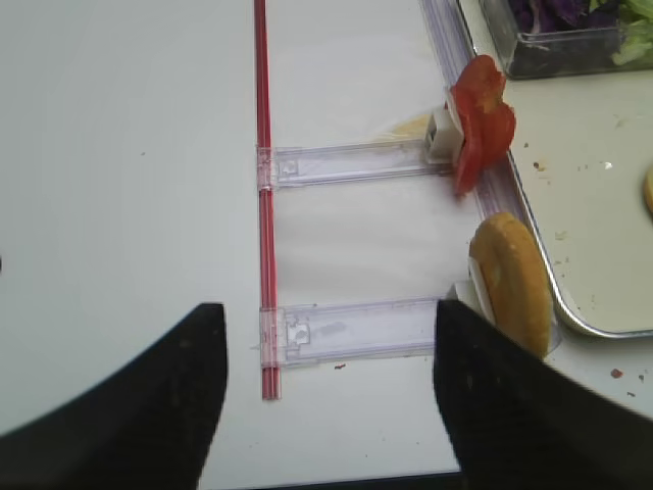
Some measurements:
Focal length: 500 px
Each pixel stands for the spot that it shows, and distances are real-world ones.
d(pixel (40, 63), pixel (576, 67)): 48 cm
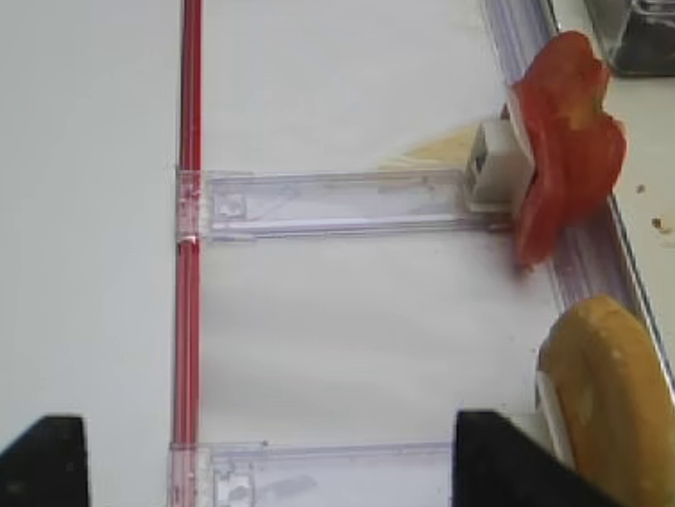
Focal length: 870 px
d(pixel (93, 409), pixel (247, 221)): 11 cm
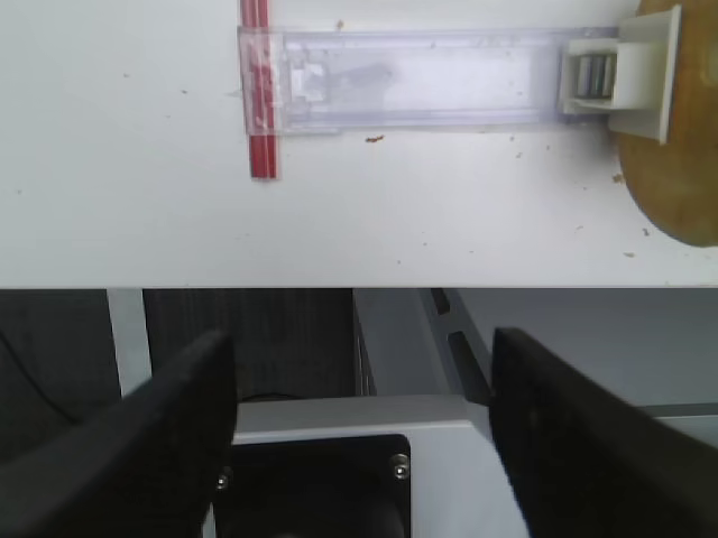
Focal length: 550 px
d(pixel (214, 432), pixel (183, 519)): 2 cm
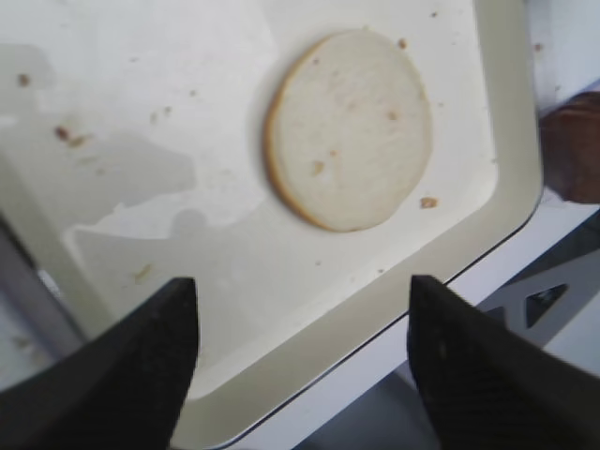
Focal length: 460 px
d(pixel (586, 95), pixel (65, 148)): 27 cm
